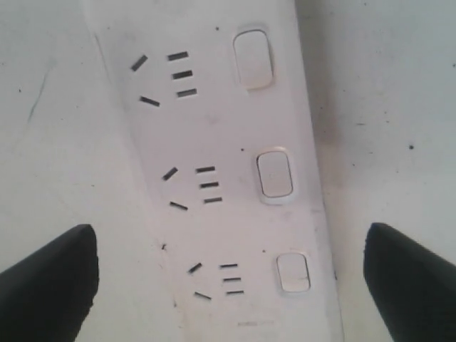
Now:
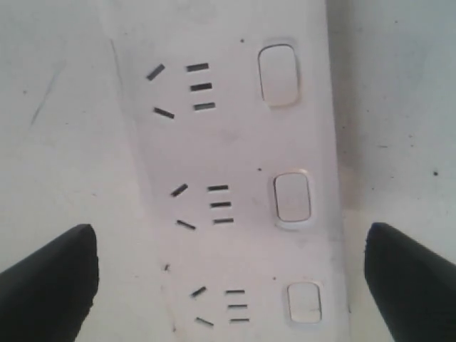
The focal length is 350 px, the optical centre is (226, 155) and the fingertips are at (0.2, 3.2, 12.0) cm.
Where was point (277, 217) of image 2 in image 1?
[262, 193]
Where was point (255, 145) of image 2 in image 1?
[236, 127]
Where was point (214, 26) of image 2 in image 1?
[190, 16]
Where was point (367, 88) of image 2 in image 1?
[341, 69]
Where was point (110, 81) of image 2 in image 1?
[99, 76]
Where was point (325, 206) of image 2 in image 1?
[305, 181]
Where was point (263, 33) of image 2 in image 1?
[237, 19]
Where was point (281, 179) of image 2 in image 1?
[263, 158]
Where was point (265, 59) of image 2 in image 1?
[239, 44]
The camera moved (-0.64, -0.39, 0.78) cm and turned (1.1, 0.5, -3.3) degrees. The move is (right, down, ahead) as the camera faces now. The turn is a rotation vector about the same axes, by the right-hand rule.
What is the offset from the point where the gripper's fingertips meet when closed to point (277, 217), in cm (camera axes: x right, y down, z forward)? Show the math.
Same point in image 1: (262, 193)
Lens distortion: small
Corrected for the turn = (262, 193) rotated by (-1.1, -0.5, 3.3) degrees = (257, 202)
Parallax in x = 257 - 277 = -20 px
Pixels from centre = 257 - 226 = 31 px
Depth = (focal length * move right - pixels from centre * move ahead) / parallax = (350 * (-0.64) - 31 * 0.78) / (-20) = (-224 - 24.18) / (-20) = -248.18 / (-20) = 12.4 cm
Right of the camera = (x - centre x) * depth / focal length = (277 - 226) * 12.4 / 350 = 1.8 cm
Down from the camera = (y - centre y) * depth / focal length = (217 - 155) * 12.4 / 350 = 2.2 cm
Offset = (right, down, depth) - fingertips = (1.8, 2.2, 12.4) - (0.2, 3.2, 12.0) = (1.6, -1.0, 0.4) cm
Would the fingertips close on that exact spot? maybe
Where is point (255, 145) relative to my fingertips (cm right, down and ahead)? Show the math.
Same point in image 1: (236, 127)
Lens distortion: small
Corrected for the turn = (236, 127) rotated by (-1.1, -0.5, 3.3) degrees = (234, 134)
Parallax in x = 234 - 255 = -21 px
Pixels from centre = 234 - 226 = 8 px
Depth = (focal length * move right - pixels from centre * move ahead) / parallax = (350 * (-0.64) - 8 * 0.78) / (-21) = (-224 - 6.24) / (-21) = -230.24 / (-21) = 11.0 cm
Right of the camera = (x - centre x) * depth / focal length = (255 - 226) * 11.0 / 350 = 0.9 cm
Down from the camera = (y - centre y) * depth / focal length = (145 - 155) * 11.0 / 350 = -0.3 cm
Offset = (right, down, depth) - fingertips = (0.9, -0.3, 11.0) - (0.2, 3.2, 12.0) = (0.7, -3.5, -1.0) cm
Would the fingertips close on that exact spot? no
